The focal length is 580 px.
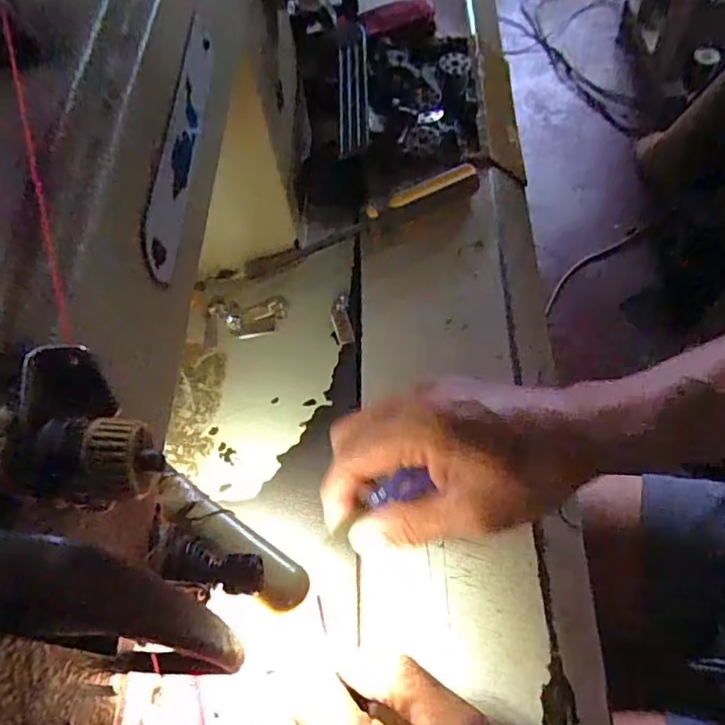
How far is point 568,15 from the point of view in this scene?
1.957 metres

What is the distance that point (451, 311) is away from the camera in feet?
1.240

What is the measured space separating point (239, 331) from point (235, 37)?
0.507 ft

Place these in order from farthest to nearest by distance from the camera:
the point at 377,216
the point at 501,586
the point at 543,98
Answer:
1. the point at 543,98
2. the point at 377,216
3. the point at 501,586

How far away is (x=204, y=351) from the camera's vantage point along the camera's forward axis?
14.54 inches

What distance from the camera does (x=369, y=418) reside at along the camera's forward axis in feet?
0.883

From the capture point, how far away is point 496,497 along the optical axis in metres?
0.242

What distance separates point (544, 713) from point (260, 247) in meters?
0.313

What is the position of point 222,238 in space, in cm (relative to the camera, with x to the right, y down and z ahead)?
(-8.9, -7.7, 38.2)

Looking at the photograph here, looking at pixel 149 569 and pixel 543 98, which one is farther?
pixel 543 98

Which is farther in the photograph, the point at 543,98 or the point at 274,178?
the point at 543,98

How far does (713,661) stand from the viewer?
0.398 metres

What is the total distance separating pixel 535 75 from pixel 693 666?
5.757 ft

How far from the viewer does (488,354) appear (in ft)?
1.183

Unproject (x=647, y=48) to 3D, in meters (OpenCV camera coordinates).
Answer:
(0.773, -0.837, 1.701)

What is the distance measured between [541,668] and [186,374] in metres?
0.258

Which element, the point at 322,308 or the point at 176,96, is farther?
the point at 322,308

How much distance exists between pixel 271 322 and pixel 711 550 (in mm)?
372

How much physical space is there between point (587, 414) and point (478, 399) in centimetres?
5.0

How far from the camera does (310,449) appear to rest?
0.330 metres

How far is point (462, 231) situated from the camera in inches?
16.10

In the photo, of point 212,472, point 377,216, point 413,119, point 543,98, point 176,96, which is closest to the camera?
point 176,96

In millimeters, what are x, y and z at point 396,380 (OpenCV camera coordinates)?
(20, 12, 345)
